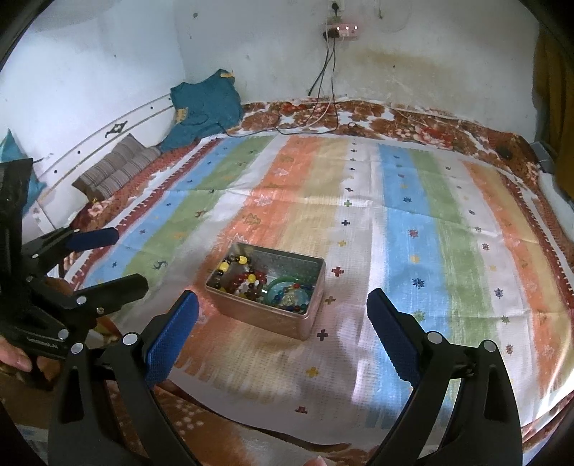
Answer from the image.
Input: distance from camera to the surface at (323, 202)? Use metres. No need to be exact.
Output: 0.47 metres.
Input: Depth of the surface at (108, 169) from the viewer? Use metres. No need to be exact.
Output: 0.66 metres.
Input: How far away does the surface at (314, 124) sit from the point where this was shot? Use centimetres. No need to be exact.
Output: 83 centimetres.
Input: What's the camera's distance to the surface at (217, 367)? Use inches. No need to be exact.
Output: 9 inches.
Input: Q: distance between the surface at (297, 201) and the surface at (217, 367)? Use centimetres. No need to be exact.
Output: 37 centimetres.
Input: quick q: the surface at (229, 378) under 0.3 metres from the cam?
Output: Yes.
